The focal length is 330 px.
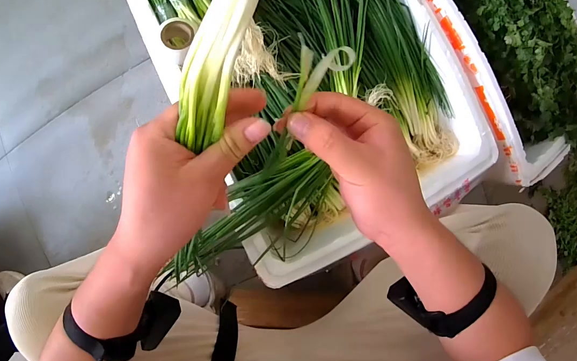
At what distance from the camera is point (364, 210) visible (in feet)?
0.763

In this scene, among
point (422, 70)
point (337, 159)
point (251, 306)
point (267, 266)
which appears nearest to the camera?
point (337, 159)

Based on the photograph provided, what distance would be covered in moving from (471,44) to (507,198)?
562 mm

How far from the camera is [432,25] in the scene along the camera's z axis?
463 millimetres

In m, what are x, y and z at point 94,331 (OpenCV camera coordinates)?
(-0.153, 0.126, 0.214)

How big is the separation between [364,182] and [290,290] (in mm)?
601

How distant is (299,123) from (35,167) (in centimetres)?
82.6

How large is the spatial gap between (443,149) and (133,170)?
53.5 cm

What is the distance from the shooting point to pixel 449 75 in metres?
0.486

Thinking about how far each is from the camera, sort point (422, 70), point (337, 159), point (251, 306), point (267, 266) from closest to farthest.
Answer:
point (337, 159) < point (267, 266) < point (422, 70) < point (251, 306)

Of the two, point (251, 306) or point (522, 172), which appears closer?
point (522, 172)

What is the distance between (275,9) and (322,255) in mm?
406

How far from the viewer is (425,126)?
0.569m

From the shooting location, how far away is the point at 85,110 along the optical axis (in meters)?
0.721

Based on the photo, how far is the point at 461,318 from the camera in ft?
0.810

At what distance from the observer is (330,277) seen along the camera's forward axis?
0.789 meters

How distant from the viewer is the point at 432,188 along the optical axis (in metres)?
0.481

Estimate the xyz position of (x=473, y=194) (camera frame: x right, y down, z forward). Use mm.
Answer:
(528, 42, 837)

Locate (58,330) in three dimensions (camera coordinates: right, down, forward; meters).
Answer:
(-0.205, 0.141, 0.226)

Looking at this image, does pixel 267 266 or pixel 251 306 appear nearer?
pixel 267 266

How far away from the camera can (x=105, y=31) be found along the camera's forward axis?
2.306ft

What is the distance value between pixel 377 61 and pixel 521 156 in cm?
31.9
